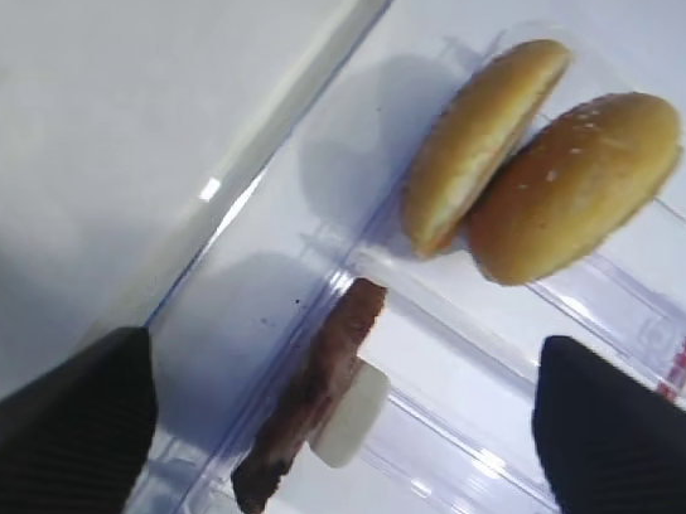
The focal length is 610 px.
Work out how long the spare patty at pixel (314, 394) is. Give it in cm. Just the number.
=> 8.6
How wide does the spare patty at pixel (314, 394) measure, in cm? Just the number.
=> 1.6
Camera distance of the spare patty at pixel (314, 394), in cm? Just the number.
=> 19.1
